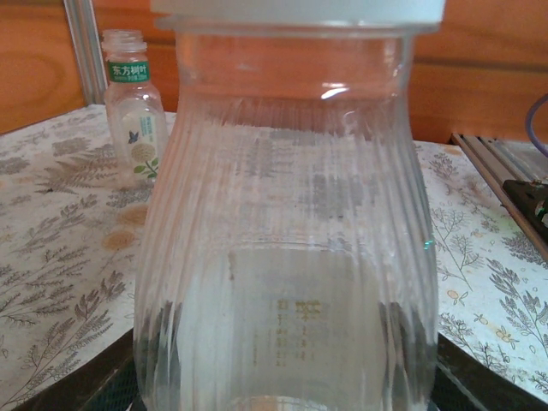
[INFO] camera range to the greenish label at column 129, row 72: 0.32 m
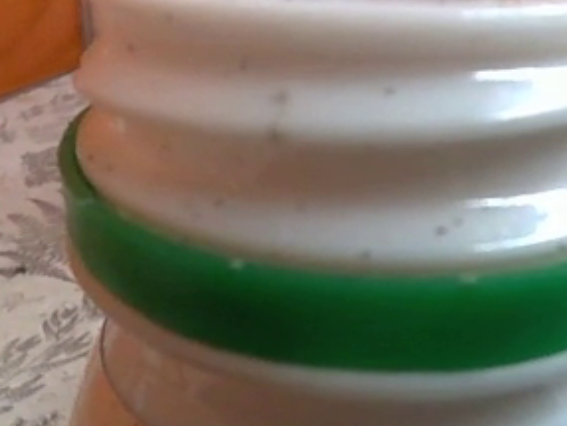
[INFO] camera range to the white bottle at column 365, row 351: 0.05 m
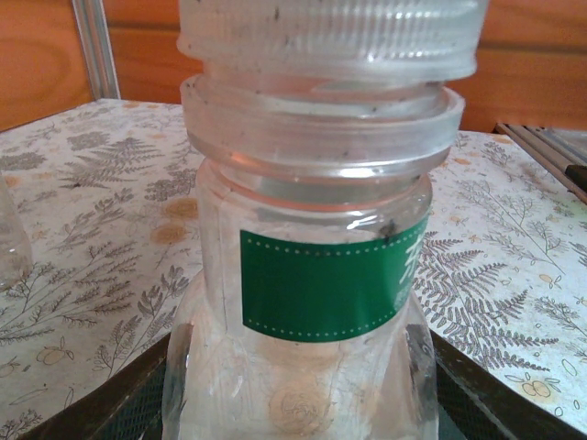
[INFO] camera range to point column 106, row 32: 0.64 m
